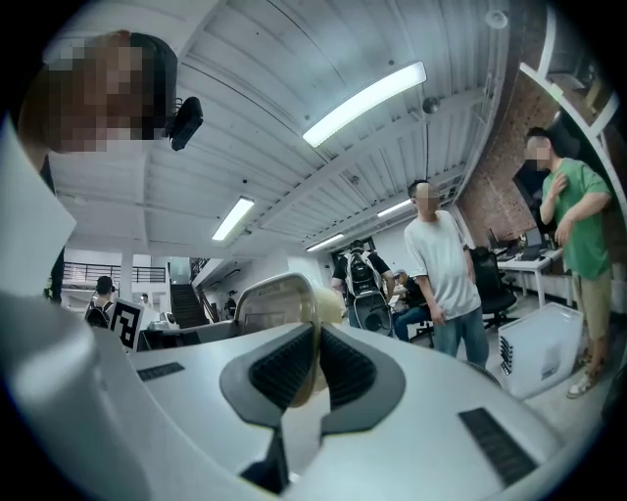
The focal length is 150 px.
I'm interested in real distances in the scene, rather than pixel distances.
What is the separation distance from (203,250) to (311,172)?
3230mm

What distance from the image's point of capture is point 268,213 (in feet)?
8.576

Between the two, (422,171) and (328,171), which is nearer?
(328,171)

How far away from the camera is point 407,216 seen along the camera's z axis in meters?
4.040

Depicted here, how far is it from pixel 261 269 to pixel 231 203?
276.6cm

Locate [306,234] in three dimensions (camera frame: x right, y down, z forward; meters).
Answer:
(-0.314, -0.502, 4.270)

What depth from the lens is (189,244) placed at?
282.6 cm

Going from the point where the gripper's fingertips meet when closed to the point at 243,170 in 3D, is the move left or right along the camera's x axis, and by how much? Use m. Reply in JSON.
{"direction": "left", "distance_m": 0.943}

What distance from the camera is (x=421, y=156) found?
2.043 meters

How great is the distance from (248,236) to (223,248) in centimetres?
110.8

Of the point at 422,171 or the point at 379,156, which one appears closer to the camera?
the point at 379,156

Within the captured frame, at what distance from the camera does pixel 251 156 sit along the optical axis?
59.10 inches

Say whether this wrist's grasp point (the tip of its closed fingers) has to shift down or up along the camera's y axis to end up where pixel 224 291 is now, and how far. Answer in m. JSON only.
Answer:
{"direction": "down", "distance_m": 1.635}

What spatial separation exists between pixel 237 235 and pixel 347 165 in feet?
9.072

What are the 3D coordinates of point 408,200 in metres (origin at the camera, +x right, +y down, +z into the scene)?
(1.923, -1.090, 2.748)

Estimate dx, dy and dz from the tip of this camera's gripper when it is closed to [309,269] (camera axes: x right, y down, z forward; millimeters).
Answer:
(-238, 513, 4481)

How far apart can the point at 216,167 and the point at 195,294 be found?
7090 millimetres

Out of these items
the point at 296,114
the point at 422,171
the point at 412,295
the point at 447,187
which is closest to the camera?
the point at 296,114

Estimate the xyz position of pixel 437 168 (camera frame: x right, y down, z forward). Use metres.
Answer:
(2.603, -1.794, 2.422)

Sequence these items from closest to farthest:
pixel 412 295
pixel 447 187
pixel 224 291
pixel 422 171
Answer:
pixel 412 295
pixel 422 171
pixel 447 187
pixel 224 291

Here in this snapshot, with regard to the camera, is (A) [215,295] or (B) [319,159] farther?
(A) [215,295]

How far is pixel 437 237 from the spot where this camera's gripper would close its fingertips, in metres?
1.132

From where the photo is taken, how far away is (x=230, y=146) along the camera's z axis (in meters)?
1.286

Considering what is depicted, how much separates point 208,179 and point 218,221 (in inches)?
42.95

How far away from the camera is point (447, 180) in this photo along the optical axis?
2525 mm

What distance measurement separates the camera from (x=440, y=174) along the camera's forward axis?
2570 millimetres

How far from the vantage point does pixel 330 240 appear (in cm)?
378.0
